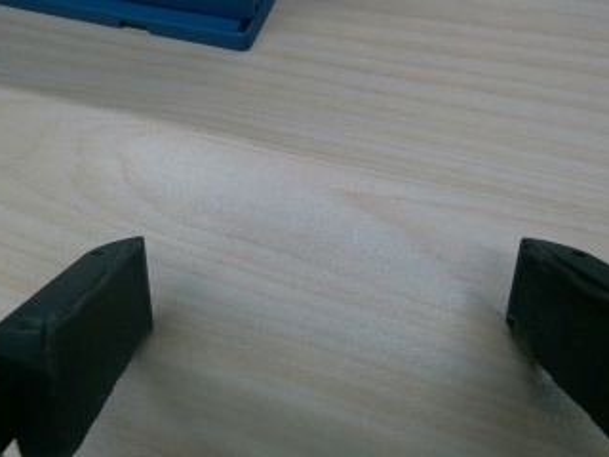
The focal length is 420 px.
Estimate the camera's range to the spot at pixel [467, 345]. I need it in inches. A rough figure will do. Close to 4 in.
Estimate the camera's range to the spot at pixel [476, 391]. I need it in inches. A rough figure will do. Close to 4 in.
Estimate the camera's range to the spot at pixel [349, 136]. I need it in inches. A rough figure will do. Close to 5 in.
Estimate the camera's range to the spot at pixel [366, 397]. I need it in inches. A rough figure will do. Close to 4 in.
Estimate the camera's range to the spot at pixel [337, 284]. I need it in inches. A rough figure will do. Close to 4 in.
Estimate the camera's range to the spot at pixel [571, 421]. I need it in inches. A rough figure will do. Close to 4 in.
